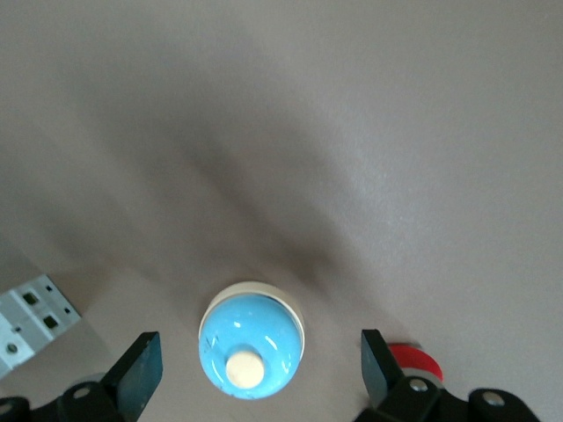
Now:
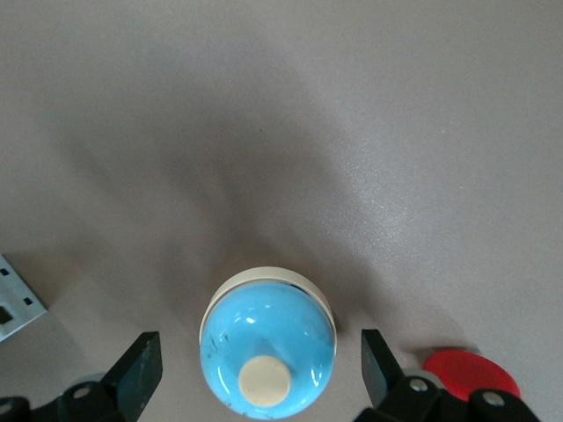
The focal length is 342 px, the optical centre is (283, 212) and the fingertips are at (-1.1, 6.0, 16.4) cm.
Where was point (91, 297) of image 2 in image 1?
[114, 306]
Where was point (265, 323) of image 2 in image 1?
[246, 326]
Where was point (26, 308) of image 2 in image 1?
[66, 316]
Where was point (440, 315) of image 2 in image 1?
[390, 317]
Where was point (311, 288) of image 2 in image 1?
[284, 298]
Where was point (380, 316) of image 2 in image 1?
[343, 316]
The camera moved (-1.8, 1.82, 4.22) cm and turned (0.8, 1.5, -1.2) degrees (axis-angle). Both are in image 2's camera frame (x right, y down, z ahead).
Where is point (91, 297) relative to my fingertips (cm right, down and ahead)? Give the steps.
In image 1: (114, 306)
Lens distortion: small, but the shift is too small to rely on once the turn is undone
Depth ≈ 16.5 cm
Right of the camera ≈ -9.4 cm
Down from the camera ≈ 4.2 cm
Offset = (right, down, depth) - fingertips = (-9.4, 4.2, 16.5) - (-1.1, 6.0, 16.4) = (-8.3, -1.8, 0.1) cm
Between the fingers? no
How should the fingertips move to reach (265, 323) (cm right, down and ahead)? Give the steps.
In image 1: (246, 326)
Lens distortion: small
With the camera's turn undone = (246, 326) rotated by (-0.8, -1.5, 1.2) degrees = (234, 331)
Disparity in x = 234 - 265 = -31 px
Pixels from centre = 234 - 283 = -49 px
Depth = (focal length · move right - pixels from centre · move ahead) / disparity = (342 · (-1.8) - (-49) · 4.22) / (-31) = (-615.6 - (-206.78)) / (-31) = -408.82 / (-31) = 13.2 cm
Right of the camera = (x - centre x) · depth / focal length = (265 - 283) · 13.2 / 342 = -0.7 cm
Down from the camera = (y - centre y) · depth / focal length = (323 - 212) · 13.2 / 342 = 4.3 cm
Offset = (right, down, depth) - fingertips = (-0.7, 4.3, 13.2) - (-1.1, 6.0, 16.4) = (0.4, -1.7, -3.2) cm
Between the fingers? no
